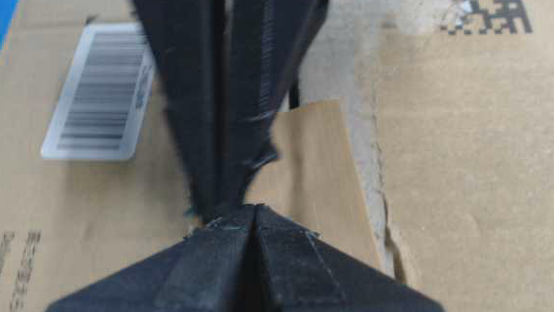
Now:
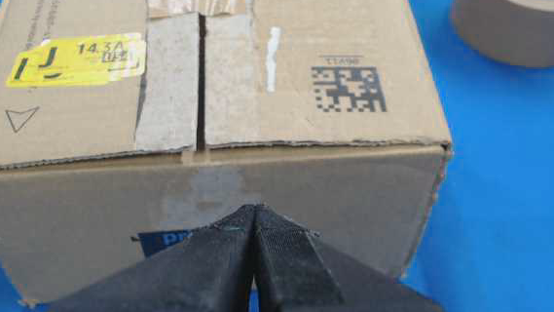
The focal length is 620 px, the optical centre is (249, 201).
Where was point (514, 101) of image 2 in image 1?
out of view
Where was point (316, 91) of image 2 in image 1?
out of view
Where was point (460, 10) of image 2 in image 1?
out of view
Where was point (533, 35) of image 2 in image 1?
out of view
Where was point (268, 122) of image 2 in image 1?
out of view
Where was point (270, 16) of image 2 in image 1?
out of view
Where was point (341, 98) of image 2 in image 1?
out of view
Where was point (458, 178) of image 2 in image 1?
out of view
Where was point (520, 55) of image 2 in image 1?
out of view
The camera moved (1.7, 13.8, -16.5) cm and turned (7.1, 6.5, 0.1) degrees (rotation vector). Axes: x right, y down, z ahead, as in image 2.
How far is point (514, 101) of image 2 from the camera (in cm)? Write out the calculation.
Same point in image 1: out of view, so can't triangulate
Depth by eye ≈ 42.3 cm
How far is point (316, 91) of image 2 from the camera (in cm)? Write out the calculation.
Same point in image 1: out of view, so can't triangulate
Depth by eye ≈ 26.3 cm
